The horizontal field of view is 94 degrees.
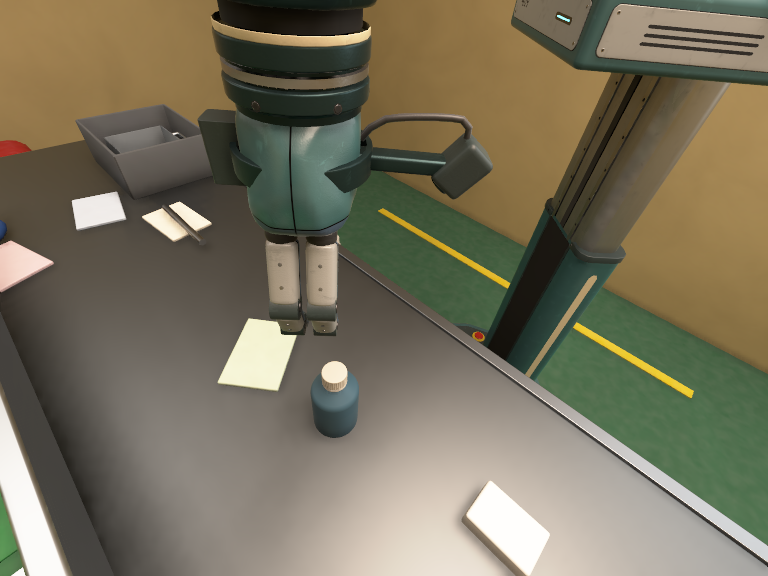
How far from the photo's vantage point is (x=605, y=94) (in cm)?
67.1

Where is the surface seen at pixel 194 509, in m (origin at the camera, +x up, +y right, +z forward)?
(-0.285, -0.244, 0.461)

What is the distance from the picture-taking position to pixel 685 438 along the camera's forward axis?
142.1cm

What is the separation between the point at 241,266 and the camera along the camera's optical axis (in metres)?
0.79

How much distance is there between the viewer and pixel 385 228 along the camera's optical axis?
7.471 ft

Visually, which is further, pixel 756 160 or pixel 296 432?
pixel 756 160

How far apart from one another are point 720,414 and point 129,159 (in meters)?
2.31

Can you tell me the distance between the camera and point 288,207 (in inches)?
5.87

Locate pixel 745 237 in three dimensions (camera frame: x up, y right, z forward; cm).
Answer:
(21.3, 152.8, 151.0)

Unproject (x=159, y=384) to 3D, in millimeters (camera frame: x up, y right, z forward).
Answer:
(-156, -363, 578)

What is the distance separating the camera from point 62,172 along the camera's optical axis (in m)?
1.00

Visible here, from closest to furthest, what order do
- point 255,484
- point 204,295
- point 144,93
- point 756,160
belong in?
point 255,484 < point 204,295 < point 756,160 < point 144,93

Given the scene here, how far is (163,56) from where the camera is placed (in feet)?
6.67

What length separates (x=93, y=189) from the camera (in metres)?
0.96

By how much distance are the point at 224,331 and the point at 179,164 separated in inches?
22.79

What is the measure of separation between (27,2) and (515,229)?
2.65m

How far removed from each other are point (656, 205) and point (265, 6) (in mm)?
2064

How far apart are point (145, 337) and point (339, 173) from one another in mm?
650

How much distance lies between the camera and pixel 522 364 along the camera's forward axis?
993mm

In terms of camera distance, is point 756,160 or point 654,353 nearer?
point 756,160

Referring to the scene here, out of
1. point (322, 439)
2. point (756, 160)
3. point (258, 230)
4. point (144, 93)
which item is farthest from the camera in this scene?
point (144, 93)

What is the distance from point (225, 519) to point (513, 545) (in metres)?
0.36

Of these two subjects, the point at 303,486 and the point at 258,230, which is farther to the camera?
the point at 258,230
